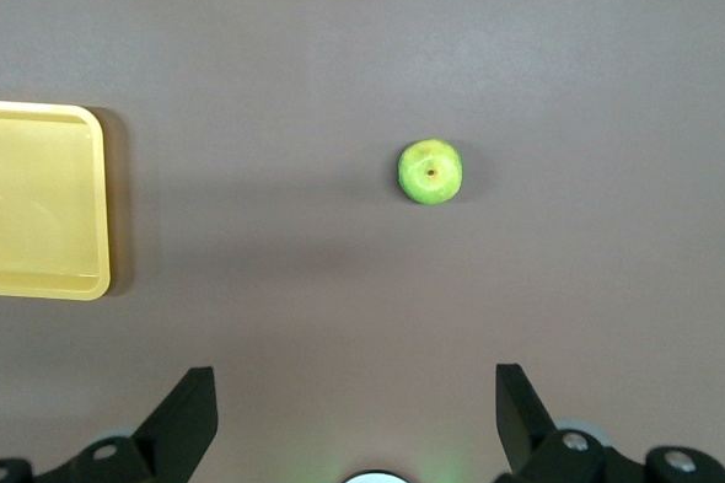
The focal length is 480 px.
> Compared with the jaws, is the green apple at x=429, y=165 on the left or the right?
right
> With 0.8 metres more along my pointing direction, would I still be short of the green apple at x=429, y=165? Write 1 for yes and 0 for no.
0
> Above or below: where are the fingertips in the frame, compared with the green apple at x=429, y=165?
below
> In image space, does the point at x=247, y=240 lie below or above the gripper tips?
above
